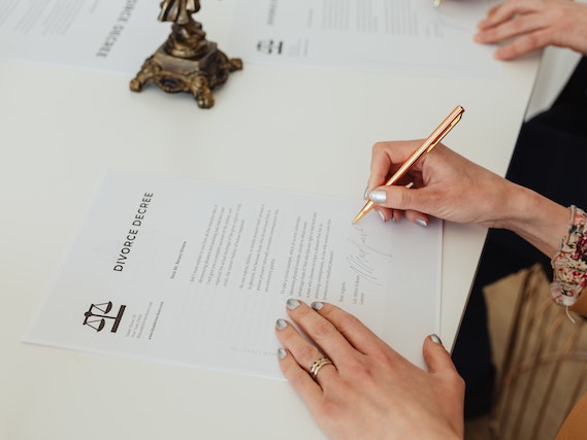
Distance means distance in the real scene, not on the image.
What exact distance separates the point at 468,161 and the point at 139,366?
0.48m

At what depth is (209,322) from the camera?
2.43 ft

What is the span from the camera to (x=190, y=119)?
1012 millimetres

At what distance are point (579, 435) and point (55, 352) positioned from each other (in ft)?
1.95

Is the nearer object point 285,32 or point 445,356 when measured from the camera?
point 445,356

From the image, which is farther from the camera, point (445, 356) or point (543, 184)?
point (543, 184)

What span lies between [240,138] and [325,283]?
0.97 feet

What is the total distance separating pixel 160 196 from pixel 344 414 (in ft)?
1.25

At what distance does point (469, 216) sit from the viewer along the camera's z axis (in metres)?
0.85

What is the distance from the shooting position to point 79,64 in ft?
3.60

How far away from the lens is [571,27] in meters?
1.17

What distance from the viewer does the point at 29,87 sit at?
1057 mm

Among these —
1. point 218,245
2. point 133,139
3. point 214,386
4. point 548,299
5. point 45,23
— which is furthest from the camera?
point 548,299

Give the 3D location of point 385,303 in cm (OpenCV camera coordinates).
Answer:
(10, 9, 77)

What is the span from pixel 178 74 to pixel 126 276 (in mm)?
382

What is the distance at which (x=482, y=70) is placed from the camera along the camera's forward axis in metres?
1.11

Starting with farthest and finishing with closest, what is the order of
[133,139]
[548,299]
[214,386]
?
[548,299], [133,139], [214,386]

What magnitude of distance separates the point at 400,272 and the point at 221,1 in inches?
27.0

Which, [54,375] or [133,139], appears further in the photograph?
[133,139]

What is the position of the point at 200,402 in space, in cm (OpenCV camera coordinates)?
(-9, 18, 68)

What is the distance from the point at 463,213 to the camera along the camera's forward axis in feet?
2.78

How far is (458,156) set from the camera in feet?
2.85

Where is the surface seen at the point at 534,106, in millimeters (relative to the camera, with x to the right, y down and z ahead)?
(773, -363, 2187)
